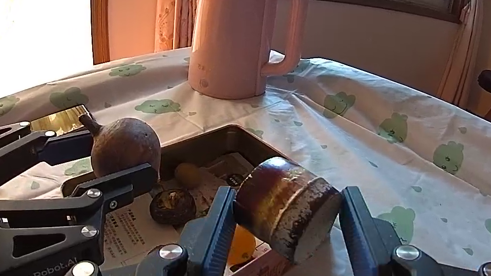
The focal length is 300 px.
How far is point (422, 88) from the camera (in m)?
2.118
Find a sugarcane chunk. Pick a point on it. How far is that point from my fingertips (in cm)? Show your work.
Where the fingertips would meet: at (288, 198), depth: about 12.9 cm
Sugarcane chunk: at (287, 210), depth: about 9.8 cm
Ahead = object depth - fingertip depth = 9.8 - 12.9 = -3.1 cm
Right of the fingertips: about 0.0 cm
Down from the fingertips: about -0.5 cm
Total distance = sqrt(ahead^2 + right^2 + down^2) = sqrt((-3.1)^2 + 0.0^2 + (-0.5)^2) = 3.1 cm
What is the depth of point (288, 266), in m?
0.217
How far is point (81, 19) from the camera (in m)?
0.896
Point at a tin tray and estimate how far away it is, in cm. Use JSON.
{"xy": [232, 138], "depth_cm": 33.1}
